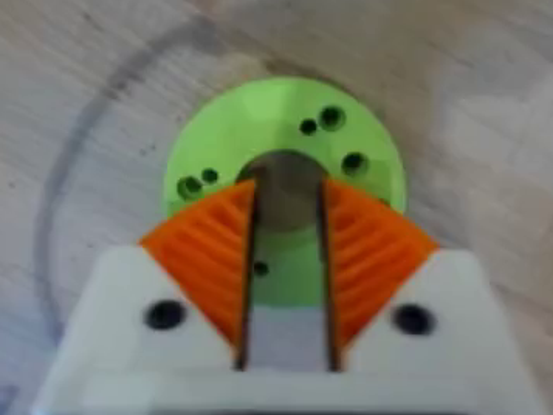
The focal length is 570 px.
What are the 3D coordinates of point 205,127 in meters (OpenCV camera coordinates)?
(-0.025, -0.028, 0.195)

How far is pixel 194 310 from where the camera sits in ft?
0.480

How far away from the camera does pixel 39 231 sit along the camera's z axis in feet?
0.764

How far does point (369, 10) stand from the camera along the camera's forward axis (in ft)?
0.683

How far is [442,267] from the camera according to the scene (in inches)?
6.37

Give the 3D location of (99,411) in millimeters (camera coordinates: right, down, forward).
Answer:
(-35, 40, 114)

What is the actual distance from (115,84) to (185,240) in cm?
8.3

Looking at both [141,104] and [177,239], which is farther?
[141,104]

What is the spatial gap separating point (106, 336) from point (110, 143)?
0.106 metres

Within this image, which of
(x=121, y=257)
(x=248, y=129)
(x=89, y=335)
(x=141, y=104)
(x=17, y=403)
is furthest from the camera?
(x=17, y=403)

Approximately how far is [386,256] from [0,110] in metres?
0.159

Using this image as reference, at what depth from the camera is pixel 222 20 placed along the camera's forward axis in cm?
21.0

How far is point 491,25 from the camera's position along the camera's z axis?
0.209 m

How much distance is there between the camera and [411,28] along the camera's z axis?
21.0 cm

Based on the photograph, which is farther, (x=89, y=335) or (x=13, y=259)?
(x=13, y=259)

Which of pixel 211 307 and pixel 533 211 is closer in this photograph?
pixel 211 307

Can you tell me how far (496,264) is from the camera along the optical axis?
0.234 meters

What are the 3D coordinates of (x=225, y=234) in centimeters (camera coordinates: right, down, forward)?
(-1.5, 0.8, 17.0)

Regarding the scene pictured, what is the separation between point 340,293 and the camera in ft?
0.501

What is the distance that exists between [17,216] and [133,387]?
143 millimetres

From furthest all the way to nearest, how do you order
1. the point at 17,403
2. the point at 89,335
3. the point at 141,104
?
the point at 17,403
the point at 141,104
the point at 89,335

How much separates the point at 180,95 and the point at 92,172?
4.8cm

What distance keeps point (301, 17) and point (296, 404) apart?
5.83 inches
